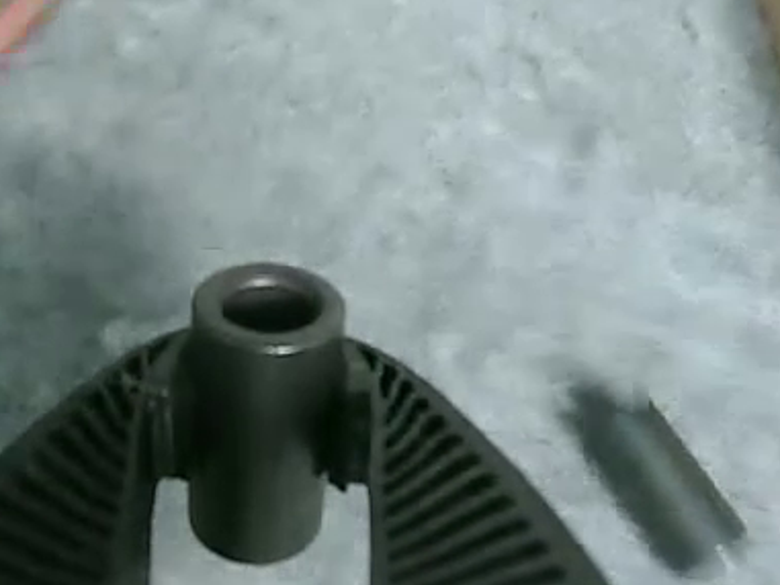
The black sleeve is roughly 21 millimeters across.
The estimate for the length of the black sleeve is 39 millimeters.
